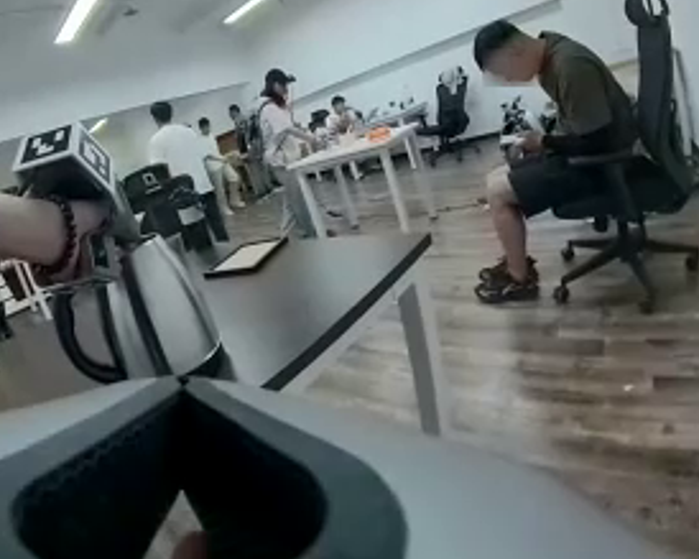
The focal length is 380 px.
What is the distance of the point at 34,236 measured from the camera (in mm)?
239

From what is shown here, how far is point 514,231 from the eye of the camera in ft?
5.853

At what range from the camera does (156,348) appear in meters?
0.453

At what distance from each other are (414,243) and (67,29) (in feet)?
12.968

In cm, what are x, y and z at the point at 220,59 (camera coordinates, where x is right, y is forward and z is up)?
(-191.4, 541.8, 360.3)

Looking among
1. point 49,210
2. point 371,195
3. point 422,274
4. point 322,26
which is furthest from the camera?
point 322,26

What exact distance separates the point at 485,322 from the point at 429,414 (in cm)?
100.2

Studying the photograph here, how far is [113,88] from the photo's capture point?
13.109 feet

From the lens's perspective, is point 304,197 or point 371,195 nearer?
point 304,197

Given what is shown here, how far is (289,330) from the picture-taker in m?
0.589

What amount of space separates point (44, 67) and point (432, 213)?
4691 mm

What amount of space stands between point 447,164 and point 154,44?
4.432 metres

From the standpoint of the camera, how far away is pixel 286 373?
50.6cm

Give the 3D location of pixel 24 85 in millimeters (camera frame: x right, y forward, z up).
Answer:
(-3677, 2984, 2221)

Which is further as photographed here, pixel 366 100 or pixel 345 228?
pixel 366 100

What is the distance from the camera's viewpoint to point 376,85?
209.53 inches

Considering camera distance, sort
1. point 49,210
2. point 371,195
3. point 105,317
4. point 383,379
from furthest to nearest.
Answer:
point 371,195
point 383,379
point 105,317
point 49,210

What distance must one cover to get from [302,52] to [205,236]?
17.577ft

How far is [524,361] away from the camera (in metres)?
1.559

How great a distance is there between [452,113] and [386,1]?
1749mm

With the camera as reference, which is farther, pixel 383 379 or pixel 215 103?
pixel 215 103

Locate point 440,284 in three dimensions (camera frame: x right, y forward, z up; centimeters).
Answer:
(49.9, 227.7, -3.3)

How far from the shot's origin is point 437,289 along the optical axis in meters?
2.229
